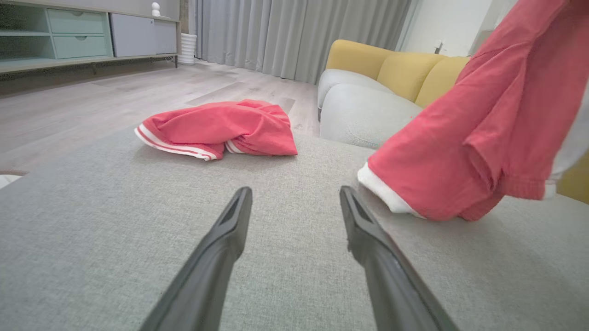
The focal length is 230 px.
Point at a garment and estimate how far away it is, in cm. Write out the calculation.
Location: (244, 125)
Endpoints: (137, 135), (290, 126)
Size in the image = √((290 - 137)² + (135 - 126)²) = 153 px
True size ≈ 20.3 cm
Distance from the camera = focal length · true size / size in the image = 230 · 20.3 / 153 = 30.5 cm
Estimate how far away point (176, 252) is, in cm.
18.0
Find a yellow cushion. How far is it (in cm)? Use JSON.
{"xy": [444, 72], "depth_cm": 129.3}
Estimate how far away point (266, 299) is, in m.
0.163
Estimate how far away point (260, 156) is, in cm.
32.6
